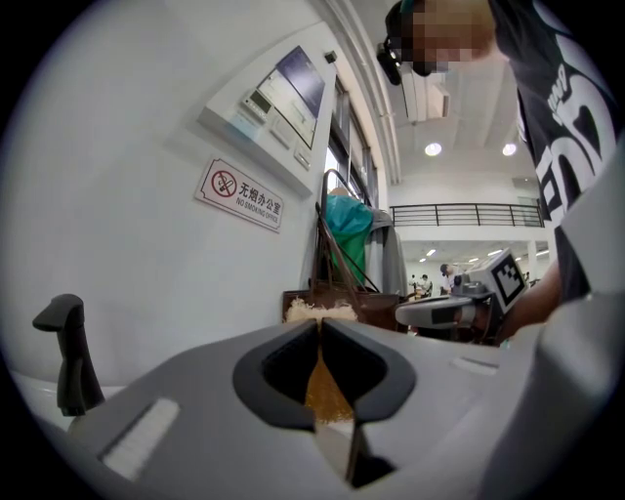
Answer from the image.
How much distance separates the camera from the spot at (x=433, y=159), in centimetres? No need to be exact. 391 centimetres
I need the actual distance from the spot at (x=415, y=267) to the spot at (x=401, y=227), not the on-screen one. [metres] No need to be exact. 1.68 metres
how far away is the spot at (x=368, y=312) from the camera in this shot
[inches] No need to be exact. 14 inches
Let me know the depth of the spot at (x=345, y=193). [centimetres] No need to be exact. 70 centimetres
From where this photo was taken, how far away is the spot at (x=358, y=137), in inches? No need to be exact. 125 inches
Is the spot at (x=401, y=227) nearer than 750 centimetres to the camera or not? yes
